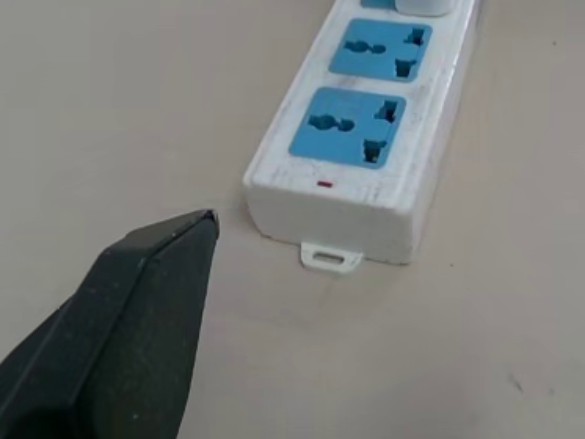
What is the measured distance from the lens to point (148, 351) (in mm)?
75

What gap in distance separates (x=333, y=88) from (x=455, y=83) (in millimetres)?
48

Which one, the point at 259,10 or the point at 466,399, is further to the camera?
the point at 259,10

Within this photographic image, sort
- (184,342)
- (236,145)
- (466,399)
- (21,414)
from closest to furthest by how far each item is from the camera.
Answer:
(21,414)
(184,342)
(466,399)
(236,145)

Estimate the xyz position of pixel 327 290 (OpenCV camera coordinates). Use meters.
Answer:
(0.012, 0.023, 0.206)

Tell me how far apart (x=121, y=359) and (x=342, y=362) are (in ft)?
0.425

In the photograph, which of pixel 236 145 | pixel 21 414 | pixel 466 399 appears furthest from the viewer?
pixel 236 145

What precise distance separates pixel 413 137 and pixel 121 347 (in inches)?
5.72

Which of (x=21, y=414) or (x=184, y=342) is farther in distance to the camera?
(x=184, y=342)

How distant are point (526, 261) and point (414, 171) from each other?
5.0 centimetres

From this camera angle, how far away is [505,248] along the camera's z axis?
0.203 metres

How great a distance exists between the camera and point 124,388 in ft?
0.228

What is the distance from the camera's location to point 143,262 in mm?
77

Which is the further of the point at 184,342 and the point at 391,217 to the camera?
the point at 391,217

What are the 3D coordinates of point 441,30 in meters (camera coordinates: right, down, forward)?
(0.056, -0.071, 0.225)

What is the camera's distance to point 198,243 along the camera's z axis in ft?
0.314

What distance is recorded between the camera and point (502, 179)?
0.721 feet

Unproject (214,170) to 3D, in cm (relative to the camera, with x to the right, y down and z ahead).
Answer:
(-3.0, -2.0, 24.6)

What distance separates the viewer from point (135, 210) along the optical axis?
0.242 metres

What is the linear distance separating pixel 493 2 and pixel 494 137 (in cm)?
8.5

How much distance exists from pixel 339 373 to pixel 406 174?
6.4 cm

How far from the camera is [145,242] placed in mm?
83

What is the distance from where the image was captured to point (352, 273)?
20.7 centimetres
